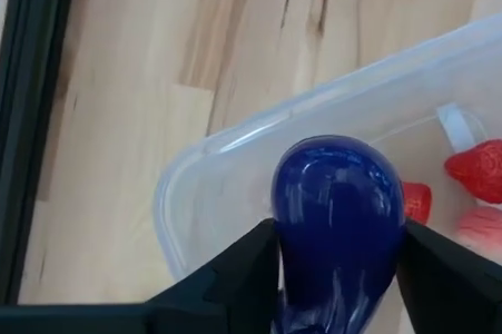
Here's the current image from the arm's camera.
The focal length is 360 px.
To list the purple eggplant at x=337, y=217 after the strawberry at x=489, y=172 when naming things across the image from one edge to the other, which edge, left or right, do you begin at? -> Right
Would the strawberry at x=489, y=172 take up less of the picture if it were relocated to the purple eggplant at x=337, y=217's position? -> No
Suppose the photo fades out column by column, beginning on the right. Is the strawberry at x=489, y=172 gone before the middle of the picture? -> Yes
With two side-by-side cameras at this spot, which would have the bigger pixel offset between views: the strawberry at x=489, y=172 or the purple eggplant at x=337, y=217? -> The purple eggplant
